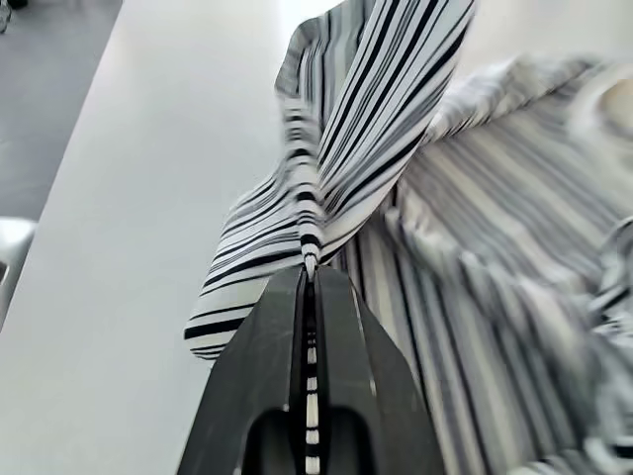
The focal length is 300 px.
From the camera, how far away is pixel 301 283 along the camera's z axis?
83mm

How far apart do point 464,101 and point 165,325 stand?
23.2 centimetres

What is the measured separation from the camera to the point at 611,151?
0.634 feet

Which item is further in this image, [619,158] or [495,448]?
[619,158]

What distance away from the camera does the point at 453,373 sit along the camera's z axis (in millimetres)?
127

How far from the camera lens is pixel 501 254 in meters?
0.16

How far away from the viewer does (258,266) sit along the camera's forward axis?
126 mm

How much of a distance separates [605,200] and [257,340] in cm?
21.7

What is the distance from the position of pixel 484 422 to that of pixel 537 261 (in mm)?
86

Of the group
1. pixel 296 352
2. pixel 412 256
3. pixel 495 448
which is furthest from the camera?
pixel 412 256

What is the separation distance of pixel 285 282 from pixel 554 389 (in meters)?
0.12

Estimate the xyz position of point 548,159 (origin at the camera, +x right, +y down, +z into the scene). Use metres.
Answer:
(0.152, -0.062, 0.194)

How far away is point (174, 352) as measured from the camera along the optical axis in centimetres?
13.8

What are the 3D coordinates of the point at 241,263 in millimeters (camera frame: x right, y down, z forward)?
(-33, 3, 135)

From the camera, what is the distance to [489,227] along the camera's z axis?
0.550 feet

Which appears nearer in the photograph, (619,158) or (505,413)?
(505,413)

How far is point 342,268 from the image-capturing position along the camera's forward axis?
0.15 meters

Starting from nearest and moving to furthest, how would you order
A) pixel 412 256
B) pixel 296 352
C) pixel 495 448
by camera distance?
pixel 296 352
pixel 495 448
pixel 412 256

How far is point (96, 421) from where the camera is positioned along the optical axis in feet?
0.41

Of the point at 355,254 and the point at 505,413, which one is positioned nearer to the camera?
the point at 505,413

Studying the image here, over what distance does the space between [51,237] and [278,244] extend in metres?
0.15

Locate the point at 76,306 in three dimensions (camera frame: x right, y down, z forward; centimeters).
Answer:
(-12.3, 2.6, 15.5)

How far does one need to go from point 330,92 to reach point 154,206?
127mm
